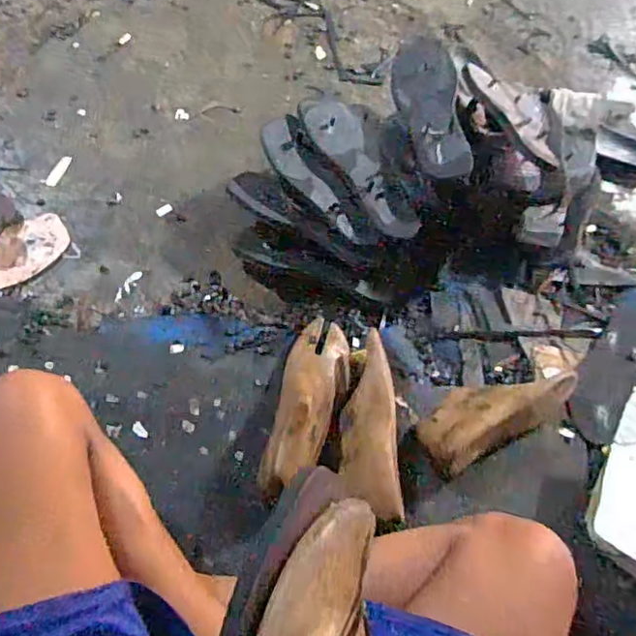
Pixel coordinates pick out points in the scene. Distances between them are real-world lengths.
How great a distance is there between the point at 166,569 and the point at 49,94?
788 mm

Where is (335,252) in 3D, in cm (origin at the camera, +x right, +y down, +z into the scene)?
(2.0, -9.4, 81.7)

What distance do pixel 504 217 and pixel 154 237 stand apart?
1.657ft

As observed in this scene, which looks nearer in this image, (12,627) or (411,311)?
(12,627)

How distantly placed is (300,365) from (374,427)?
12.0cm

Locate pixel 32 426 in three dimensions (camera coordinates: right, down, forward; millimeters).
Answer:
(-259, 98, 500)

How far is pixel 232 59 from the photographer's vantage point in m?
1.017

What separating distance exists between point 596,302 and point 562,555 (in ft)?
1.500

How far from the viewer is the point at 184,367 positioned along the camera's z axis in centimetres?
75.7

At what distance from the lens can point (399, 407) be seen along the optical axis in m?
0.771

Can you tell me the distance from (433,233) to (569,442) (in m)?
0.326

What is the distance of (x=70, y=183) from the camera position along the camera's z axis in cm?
84.2

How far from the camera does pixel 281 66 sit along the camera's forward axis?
102.8 cm

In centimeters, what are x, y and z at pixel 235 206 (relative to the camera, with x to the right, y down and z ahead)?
(-12.2, -16.3, 82.8)

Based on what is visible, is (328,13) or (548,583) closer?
(548,583)

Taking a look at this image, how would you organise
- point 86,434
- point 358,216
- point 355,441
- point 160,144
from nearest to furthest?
point 86,434
point 355,441
point 358,216
point 160,144

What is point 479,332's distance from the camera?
2.807 feet

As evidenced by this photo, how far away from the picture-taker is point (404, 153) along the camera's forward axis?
0.817 meters

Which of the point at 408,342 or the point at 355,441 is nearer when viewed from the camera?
the point at 355,441

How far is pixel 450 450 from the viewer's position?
0.744 m

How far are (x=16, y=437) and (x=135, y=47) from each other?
0.773 metres

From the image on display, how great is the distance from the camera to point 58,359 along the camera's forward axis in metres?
0.716

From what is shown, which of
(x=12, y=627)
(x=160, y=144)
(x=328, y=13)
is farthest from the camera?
(x=328, y=13)
